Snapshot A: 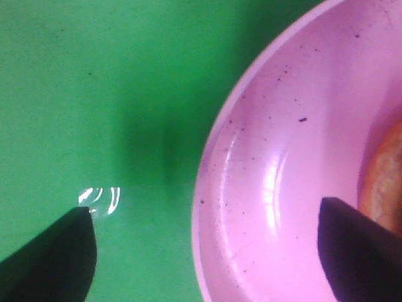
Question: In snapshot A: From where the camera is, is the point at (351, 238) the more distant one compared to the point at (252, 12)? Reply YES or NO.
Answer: NO.

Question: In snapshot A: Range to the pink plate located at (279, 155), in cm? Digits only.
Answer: 16.9

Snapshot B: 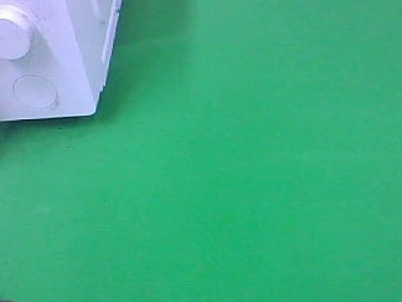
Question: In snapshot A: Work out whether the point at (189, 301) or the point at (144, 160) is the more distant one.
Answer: point at (189, 301)

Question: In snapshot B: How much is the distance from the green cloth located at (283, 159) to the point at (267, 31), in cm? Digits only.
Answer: 17.7

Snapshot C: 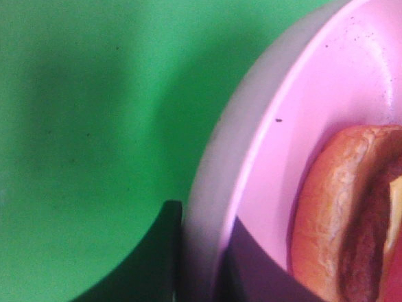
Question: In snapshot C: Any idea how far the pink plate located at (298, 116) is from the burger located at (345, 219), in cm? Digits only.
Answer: 4.5

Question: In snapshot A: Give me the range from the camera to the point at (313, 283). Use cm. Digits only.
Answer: 18.7

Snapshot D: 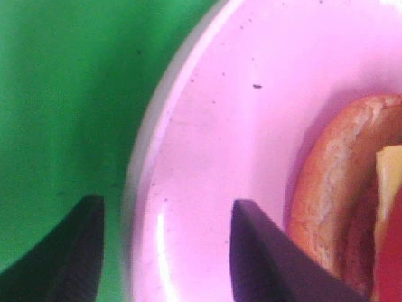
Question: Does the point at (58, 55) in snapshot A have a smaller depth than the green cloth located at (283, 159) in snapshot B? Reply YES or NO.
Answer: YES.

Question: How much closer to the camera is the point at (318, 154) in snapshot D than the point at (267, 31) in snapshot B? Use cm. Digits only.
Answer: 44.9

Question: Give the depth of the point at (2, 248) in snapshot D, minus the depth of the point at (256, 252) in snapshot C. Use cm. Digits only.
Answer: 4.5

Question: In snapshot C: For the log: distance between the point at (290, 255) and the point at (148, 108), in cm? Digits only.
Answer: 9.6

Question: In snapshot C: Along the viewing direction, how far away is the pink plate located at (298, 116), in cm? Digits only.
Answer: 14.0

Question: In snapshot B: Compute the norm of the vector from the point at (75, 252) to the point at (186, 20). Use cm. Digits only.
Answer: 30.1

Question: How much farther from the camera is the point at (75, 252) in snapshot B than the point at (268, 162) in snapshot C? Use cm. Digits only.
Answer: 31.1

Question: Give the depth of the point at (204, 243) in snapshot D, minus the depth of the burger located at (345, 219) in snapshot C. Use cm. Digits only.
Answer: 2.1

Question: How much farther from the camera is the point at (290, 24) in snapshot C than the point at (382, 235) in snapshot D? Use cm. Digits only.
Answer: 5.8

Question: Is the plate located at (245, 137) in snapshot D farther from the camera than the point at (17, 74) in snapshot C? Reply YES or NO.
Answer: YES.

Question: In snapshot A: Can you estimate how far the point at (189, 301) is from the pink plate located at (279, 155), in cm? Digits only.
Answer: 9.0

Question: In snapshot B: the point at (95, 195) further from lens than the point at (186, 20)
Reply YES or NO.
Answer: NO.

